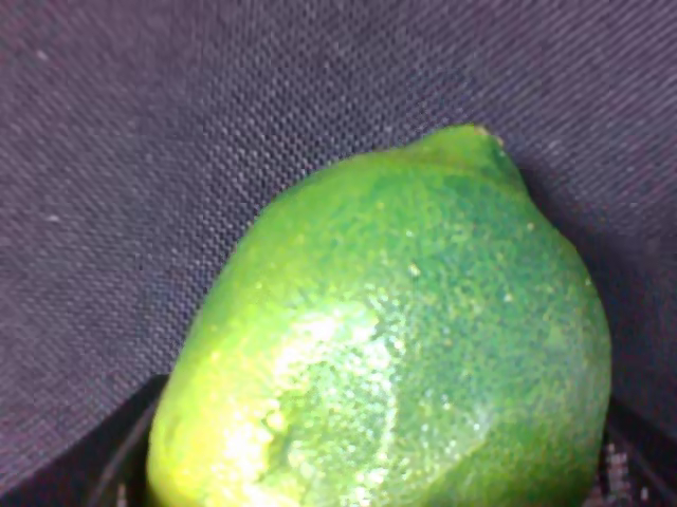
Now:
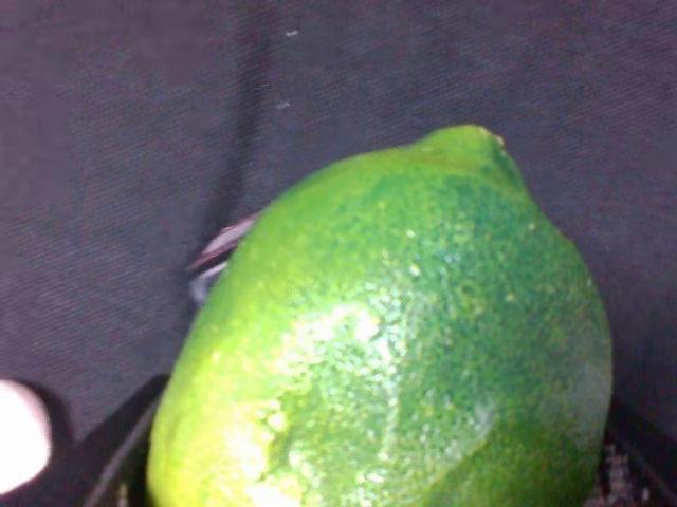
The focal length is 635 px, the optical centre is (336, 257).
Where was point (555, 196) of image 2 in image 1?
hidden
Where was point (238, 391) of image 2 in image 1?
moved
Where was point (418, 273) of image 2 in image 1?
moved
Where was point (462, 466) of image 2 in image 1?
moved
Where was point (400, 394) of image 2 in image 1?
moved
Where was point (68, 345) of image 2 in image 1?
out of view
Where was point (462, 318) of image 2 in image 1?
moved
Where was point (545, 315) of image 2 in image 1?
moved
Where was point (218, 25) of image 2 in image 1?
out of view
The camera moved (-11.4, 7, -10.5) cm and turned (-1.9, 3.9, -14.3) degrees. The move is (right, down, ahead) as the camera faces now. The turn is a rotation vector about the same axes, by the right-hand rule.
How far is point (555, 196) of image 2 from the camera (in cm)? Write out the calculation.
Same point in image 1: hidden, so can't triangulate
Depth by eye ≈ 25.9 cm
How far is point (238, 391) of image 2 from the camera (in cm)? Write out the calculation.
Same point in image 1: it moved, so can't triangulate
Depth by eye ≈ 8.1 cm
